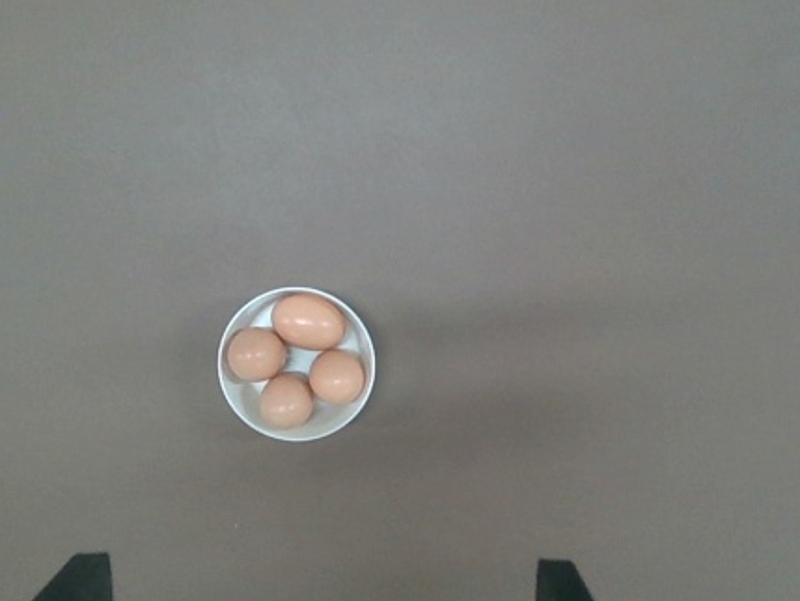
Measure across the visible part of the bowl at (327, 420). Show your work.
Actual size ≈ 11.9 cm
Edge pixels: (219, 364), (373, 364)
Apparent size = 373 - 219 = 154 px
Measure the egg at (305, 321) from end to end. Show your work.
Actual size ≈ 5.4 cm
Edge pixels: (273, 321), (344, 321)
Apparent size = 344 - 273 = 71 px
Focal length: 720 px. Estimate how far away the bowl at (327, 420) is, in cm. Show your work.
Distance = focal length * actual size / apparent size = 720 * 11.9 / 154 = 55.6 cm
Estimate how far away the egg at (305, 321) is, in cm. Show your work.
Distance = focal length * actual size / apparent size = 720 * 5.4 / 71 = 54.8 cm
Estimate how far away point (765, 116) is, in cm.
57.4
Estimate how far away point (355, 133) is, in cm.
57.0
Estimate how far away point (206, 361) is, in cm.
59.2
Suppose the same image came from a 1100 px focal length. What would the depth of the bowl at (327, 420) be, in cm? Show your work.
Distance = focal length * actual size / apparent size = 1100 * 11.9 / 154 = 85.0 cm
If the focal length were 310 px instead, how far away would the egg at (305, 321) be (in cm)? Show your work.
Distance = focal length * actual size / apparent size = 310 * 5.4 / 71 = 23.6 cm
